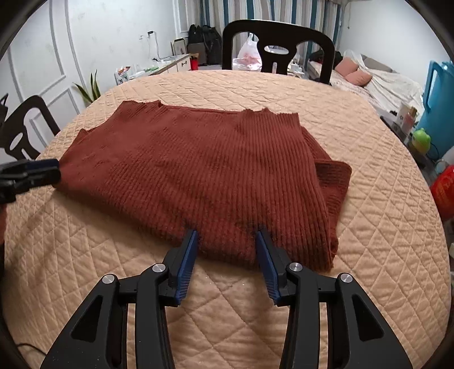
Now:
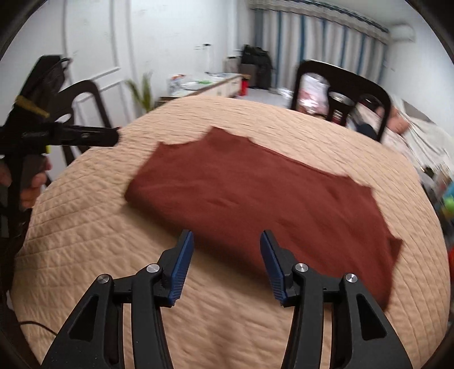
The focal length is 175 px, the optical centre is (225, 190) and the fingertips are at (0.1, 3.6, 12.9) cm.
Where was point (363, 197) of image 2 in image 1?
[282, 125]
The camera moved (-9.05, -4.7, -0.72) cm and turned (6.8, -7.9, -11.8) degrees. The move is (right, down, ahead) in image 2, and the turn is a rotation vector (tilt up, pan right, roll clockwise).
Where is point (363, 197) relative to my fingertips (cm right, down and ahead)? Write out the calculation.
In image 1: (282, 125)
Lens distortion: too large to triangulate
Depth by eye: about 19.7 cm
Right of the camera: about 20.2 cm
Down from the camera: about 1.0 cm
From the fingertips = (right, down, depth) - fingertips = (20.2, 1.0, 19.7) - (0.1, 3.6, 12.9) = (20.1, -2.6, 6.8) cm
Is that point where the fingertips would close? no
